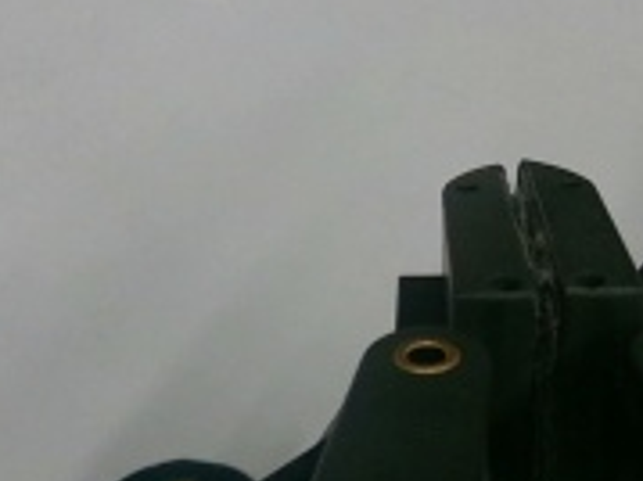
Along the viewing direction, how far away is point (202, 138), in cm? 23.8 cm
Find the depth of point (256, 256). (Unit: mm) 216 mm
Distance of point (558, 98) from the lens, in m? 0.277 m
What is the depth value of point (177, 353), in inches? 7.7 in
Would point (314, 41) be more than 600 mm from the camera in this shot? No
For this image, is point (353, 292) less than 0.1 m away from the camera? No
